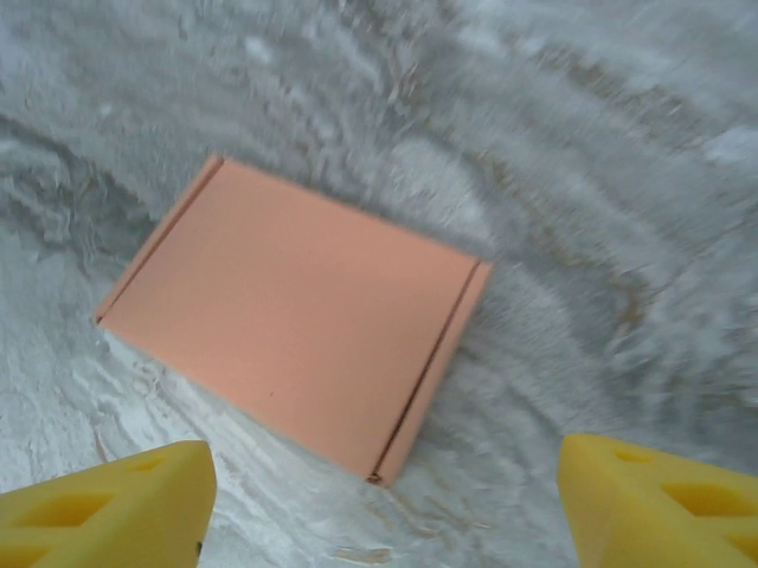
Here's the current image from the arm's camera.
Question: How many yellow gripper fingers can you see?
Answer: Two yellow fingers.

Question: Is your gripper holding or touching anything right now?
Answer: No, my gripper isn't holding or touching anything.

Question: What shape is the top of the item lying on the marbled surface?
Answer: Its top is rectangular.

Question: open gripper how much for the paper box at (297, 308)?
Answer: 10.2 cm

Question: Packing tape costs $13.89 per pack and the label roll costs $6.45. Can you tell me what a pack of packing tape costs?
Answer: $13.89 per pack

